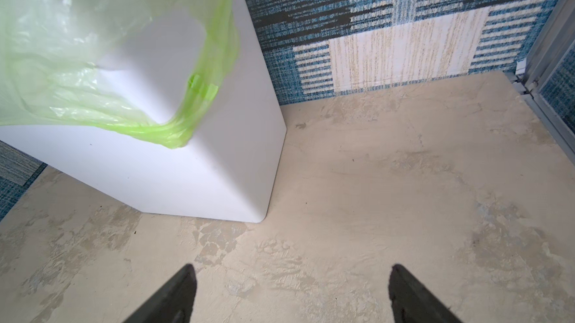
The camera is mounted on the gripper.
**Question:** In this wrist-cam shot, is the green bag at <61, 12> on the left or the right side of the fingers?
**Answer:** left

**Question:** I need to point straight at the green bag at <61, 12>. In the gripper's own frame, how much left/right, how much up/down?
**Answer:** left 4.5 in, up 3.9 in

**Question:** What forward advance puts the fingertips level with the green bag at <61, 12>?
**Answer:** 2.7 in

